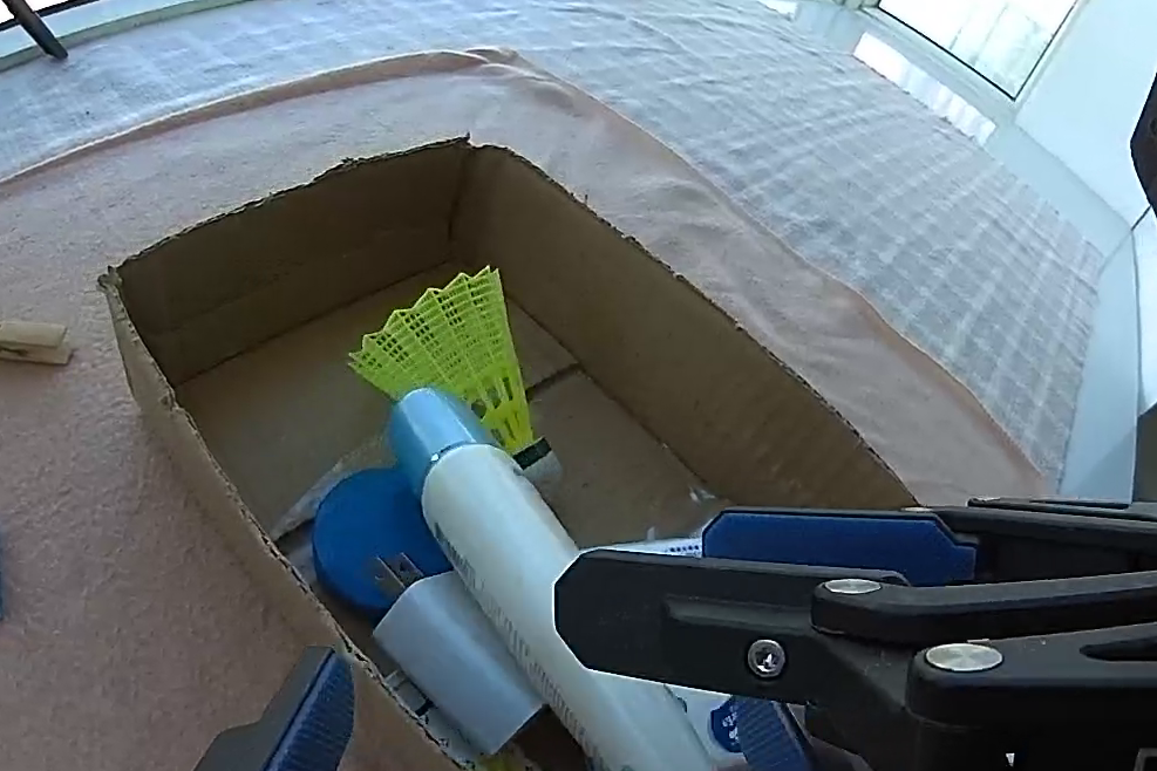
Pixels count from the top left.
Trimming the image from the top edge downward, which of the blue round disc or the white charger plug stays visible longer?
The white charger plug.
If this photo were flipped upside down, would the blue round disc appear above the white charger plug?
No.
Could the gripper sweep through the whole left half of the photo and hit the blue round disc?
Yes.
